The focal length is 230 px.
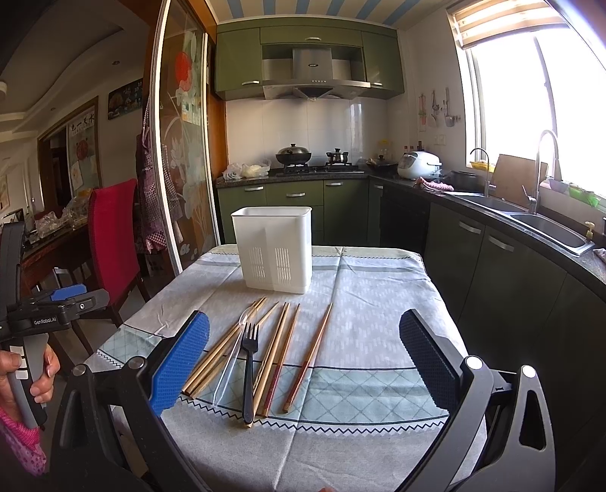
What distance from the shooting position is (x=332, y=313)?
0.389 m

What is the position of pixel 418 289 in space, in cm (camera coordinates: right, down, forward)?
(24.0, 8.1, 43.1)

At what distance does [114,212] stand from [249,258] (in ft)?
3.128

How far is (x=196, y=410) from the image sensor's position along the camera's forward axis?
8.46 inches

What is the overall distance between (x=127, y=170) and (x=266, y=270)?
109.42 inches

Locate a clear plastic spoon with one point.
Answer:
(231, 359)

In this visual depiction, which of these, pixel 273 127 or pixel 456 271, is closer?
pixel 456 271

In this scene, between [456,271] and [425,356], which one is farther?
[456,271]

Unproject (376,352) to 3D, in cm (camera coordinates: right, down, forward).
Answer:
(10.9, 14.7, 30.0)

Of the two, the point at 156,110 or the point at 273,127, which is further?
the point at 273,127

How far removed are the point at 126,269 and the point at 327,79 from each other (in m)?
2.066

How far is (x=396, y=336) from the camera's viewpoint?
32.4 cm

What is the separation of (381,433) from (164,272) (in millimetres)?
2309

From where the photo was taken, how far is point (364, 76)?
1647 millimetres

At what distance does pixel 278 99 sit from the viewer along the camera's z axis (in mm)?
2018

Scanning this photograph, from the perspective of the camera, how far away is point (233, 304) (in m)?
0.429

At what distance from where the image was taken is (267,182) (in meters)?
1.818

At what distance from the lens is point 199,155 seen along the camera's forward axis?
4.792 feet
